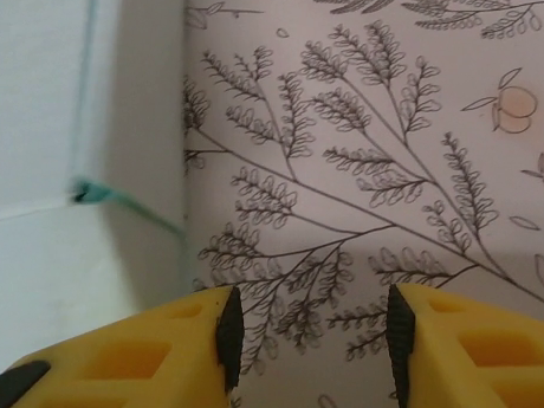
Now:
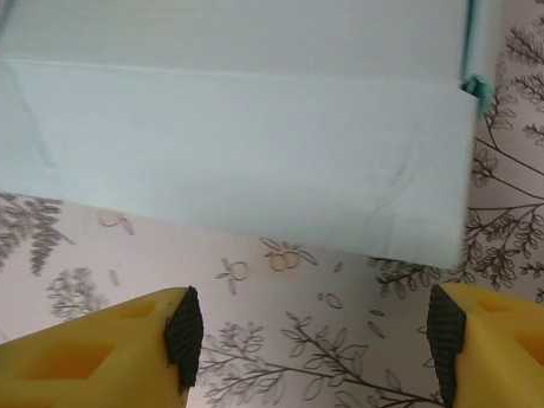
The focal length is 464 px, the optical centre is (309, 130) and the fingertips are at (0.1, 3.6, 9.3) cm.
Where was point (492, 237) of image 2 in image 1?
[294, 287]
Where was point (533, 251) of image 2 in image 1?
[341, 297]
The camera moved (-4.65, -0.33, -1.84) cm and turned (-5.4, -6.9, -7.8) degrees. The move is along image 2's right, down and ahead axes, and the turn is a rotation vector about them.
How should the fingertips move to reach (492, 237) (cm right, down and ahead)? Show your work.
In image 1: (294, 287)
Lens distortion: small
Without the rotation = (294, 287) rotated by (5.4, 6.9, 7.8) degrees = (332, 240)
Shift in x = 332 - 492 = -160 px
Pixels from centre = 332 - 309 = 23 px
Depth = (focal length × move right - pixels from centre × move ahead) / shift = (464 × (-4.65) - 23 × (-1.84)) / (-160) = (-2157.6 - (-42.32)) / (-160) = -2115.28 / (-160) = 13.2 cm
Right of the camera = (x - centre x) × depth / focal length = (492 - 309) × 13.2 / 464 = 5.2 cm
Down from the camera = (y - centre y) × depth / focal length = (237 - 130) × 13.2 / 464 = 3.0 cm
From the fingertips = (right, down, depth) - fingertips = (5.2, 3.0, 13.2) - (0.1, 3.6, 9.3) = (5.1, -0.6, 3.9) cm
Between the fingers? no
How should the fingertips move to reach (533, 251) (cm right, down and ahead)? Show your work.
In image 1: (341, 297)
Lens distortion: small
Without the rotation = (341, 297) rotated by (5.4, 6.9, 7.8) degrees = (376, 257)
Shift in x = 376 - 533 = -157 px
Pixels from centre = 376 - 309 = 67 px
Depth = (focal length × move right - pixels from centre × move ahead) / shift = (464 × (-4.65) - 67 × (-1.84)) / (-157) = (-2157.6 - (-123.28)) / (-157) = -2034.32 / (-157) = 13.0 cm
Right of the camera = (x - centre x) × depth / focal length = (533 - 309) × 13.0 / 464 = 6.3 cm
Down from the camera = (y - centre y) × depth / focal length = (251 - 130) × 13.0 / 464 = 3.4 cm
From the fingertips = (right, down, depth) - fingertips = (6.3, 3.4, 13.0) - (0.1, 3.6, 9.3) = (6.2, -0.2, 3.7) cm
Between the fingers? no
